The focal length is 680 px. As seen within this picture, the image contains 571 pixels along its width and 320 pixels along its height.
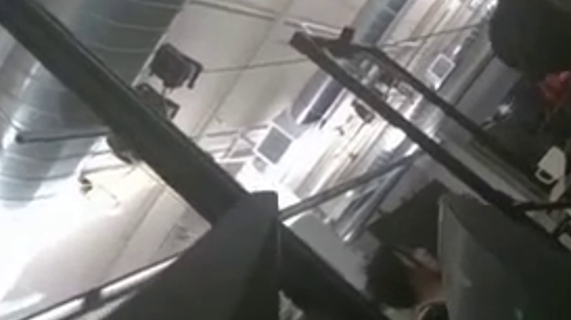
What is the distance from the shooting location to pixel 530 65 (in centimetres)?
49.7

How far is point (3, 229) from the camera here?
10.308 ft

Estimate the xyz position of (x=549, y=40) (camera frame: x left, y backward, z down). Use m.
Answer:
(-0.195, -0.485, -0.088)

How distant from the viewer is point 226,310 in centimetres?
6.8

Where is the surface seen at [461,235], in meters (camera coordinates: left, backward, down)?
(-0.026, -0.098, 0.011)

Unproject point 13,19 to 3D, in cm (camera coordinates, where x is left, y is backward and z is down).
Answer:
(25.8, -64.1, -13.4)

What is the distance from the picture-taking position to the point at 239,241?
3.38 inches

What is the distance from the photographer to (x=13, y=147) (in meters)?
2.801

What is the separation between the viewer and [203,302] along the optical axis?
0.231 feet

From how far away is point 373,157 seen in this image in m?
4.796

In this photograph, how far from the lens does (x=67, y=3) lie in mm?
2488

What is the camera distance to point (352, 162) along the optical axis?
481.7cm
